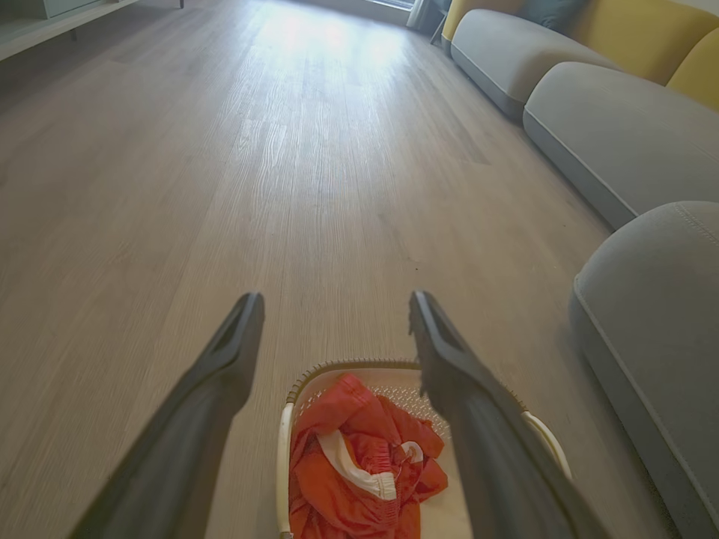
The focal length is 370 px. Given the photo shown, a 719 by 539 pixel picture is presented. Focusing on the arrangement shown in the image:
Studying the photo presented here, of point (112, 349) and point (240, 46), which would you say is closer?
point (112, 349)

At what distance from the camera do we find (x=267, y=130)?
118.4cm

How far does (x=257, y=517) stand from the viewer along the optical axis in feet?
1.457

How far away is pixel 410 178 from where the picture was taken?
1157 mm

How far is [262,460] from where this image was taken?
0.491 metres

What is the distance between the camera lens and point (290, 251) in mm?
795

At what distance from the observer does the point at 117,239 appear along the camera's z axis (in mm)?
710

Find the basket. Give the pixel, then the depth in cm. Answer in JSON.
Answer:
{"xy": [357, 365], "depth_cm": 44.7}

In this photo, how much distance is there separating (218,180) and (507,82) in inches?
60.51

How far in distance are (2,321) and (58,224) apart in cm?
24.4

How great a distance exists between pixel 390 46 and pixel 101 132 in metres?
2.105

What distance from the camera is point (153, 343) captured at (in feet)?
1.891

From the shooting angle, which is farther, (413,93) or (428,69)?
(428,69)

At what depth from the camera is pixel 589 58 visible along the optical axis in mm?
1637

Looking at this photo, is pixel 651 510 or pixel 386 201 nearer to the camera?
pixel 651 510

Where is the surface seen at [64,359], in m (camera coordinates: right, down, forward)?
(-0.442, 0.136, 0.526)

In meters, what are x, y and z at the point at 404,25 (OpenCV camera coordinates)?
(0.393, -2.186, 3.178)

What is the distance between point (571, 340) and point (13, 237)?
114.2 cm
